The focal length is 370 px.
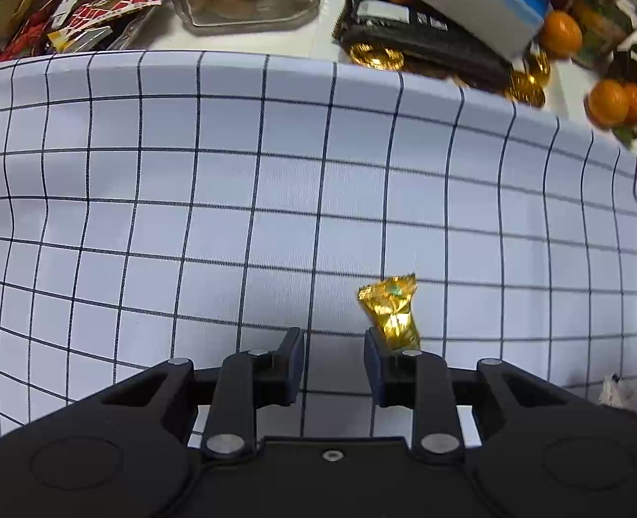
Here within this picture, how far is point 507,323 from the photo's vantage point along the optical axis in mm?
204

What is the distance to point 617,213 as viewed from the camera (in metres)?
0.221

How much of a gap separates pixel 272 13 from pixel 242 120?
107mm

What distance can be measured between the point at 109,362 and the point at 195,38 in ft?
0.812

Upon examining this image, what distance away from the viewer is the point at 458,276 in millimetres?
209

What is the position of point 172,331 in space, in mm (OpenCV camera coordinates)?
(-86, 43, 199)

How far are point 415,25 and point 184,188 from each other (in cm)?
19.6

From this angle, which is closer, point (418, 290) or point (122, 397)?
point (122, 397)

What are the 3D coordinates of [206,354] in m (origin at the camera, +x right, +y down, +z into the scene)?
(-0.064, 0.055, 0.197)

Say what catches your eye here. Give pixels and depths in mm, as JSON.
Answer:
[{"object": "checked cloth", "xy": [232, 187], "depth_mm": 214}, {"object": "black packet", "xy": [423, 40], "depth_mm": 213}, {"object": "gold-wrapped candy", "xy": [391, 311], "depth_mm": 191}]

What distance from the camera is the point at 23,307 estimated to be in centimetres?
19.8

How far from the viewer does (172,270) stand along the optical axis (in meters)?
0.206

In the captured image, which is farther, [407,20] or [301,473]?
[407,20]

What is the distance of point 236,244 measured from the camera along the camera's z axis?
21.0 centimetres

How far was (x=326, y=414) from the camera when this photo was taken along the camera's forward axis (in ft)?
0.630

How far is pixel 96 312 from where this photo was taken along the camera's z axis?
0.655ft

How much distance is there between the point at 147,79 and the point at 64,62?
2.77 inches
